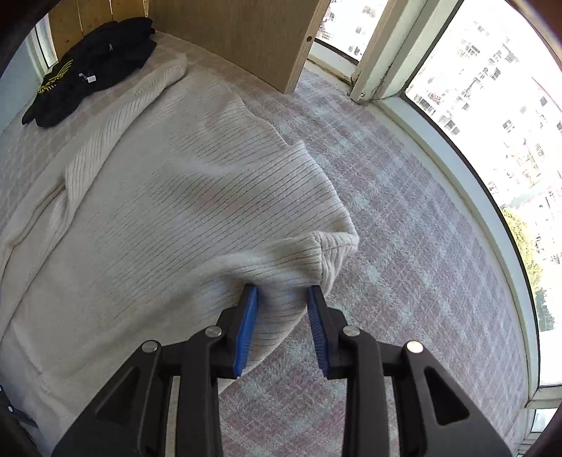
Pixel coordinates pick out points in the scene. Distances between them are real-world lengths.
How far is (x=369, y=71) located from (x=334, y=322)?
258mm

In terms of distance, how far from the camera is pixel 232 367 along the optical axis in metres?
0.069

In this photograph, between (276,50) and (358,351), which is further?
(276,50)

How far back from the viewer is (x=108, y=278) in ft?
0.437

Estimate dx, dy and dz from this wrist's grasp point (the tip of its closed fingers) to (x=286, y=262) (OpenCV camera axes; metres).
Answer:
(0.003, -0.019, 0.007)

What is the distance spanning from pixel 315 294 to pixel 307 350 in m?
0.062

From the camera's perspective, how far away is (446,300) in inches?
7.40

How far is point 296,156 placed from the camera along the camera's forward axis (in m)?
0.180

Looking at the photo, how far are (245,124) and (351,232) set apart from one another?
147 mm

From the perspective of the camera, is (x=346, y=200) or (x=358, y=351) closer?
(x=358, y=351)

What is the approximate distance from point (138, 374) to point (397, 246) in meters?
0.225

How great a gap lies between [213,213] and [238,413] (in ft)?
0.535

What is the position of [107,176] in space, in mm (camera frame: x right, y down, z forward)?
(-175, -59, 160)

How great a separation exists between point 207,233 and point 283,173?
7.8 cm

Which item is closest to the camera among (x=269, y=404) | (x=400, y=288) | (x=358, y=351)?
(x=358, y=351)

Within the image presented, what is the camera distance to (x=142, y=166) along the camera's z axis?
0.170 meters

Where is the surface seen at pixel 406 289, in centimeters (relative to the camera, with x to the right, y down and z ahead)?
(12.5, 5.4, 18.3)

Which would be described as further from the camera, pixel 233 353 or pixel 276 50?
pixel 276 50

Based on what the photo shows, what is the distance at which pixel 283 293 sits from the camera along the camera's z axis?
13.3 centimetres

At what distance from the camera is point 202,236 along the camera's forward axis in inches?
6.11

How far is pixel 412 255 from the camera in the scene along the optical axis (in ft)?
0.642

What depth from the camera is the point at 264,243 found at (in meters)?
0.156

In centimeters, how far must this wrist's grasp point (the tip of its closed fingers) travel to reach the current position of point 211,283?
4.7

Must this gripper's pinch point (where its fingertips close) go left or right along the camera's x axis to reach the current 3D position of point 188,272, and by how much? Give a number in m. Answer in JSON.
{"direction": "left", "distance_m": 0.065}

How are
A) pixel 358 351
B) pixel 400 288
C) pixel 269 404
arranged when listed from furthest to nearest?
pixel 400 288 → pixel 269 404 → pixel 358 351

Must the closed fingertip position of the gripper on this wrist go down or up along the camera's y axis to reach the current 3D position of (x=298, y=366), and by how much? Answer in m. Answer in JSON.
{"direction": "down", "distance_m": 0.065}

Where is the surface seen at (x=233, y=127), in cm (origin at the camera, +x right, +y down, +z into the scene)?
(-4.7, -10.8, 19.5)
